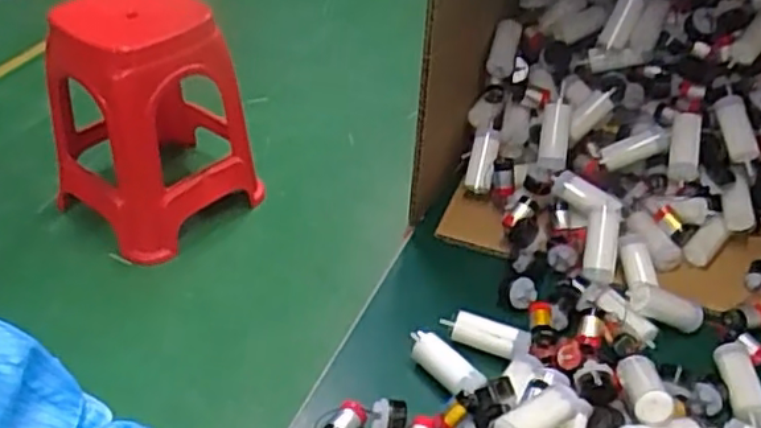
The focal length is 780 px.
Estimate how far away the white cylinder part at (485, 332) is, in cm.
50.0
